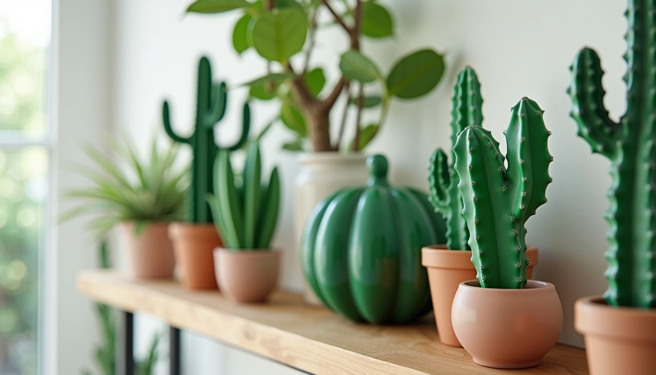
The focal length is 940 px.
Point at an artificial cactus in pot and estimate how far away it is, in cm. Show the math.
Location: (453, 210)
Endpoints: (445, 342), (465, 68)
Size in the image = sqrt((465 - 445)^2 + (342 - 68)^2) = 275 px
Real size: about 25.6 cm
Depth = focal length * real size / size in the image = 940 * 25.6 / 275 = 87.5 cm
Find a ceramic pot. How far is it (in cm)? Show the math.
Location: (322, 186)
Endpoints: (305, 301), (337, 152)
Size in the image = sqrt((337 - 305)^2 + (301 - 152)^2) = 152 px
Real size: about 17.5 cm
Depth = focal length * real size / size in the image = 940 * 17.5 / 152 = 108.2 cm
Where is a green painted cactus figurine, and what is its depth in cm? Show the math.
Location: (502, 193)
Endpoints: (492, 286), (522, 98)
Size in the image = sqrt((522 - 492)^2 + (286 - 98)^2) = 190 px
Real size: about 15.7 cm
Depth = focal length * real size / size in the image = 940 * 15.7 / 190 = 77.7 cm
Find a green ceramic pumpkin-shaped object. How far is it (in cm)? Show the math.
Location: (371, 249)
Endpoints: (366, 321), (380, 155)
Size in the image = sqrt((380 - 366)^2 + (321 - 155)^2) = 167 px
Real size: about 16.6 cm
Depth = focal length * real size / size in the image = 940 * 16.6 / 167 = 93.4 cm
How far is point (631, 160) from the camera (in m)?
0.688
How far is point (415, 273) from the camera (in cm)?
91.8
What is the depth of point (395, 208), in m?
0.939
